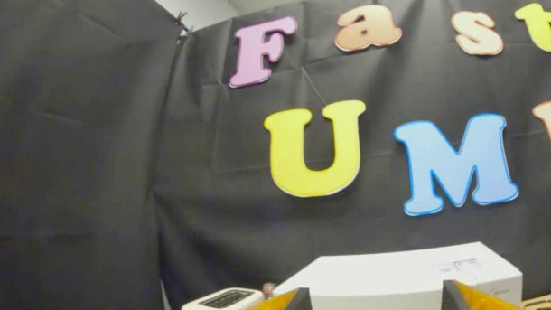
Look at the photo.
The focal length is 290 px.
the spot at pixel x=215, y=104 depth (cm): 115.1
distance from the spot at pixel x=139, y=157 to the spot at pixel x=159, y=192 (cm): 16.7
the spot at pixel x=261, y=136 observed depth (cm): 100.5
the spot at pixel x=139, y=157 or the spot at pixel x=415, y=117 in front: spot at pixel x=415, y=117
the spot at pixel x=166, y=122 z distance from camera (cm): 117.7
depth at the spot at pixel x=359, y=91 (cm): 92.0
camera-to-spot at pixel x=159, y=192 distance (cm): 107.8
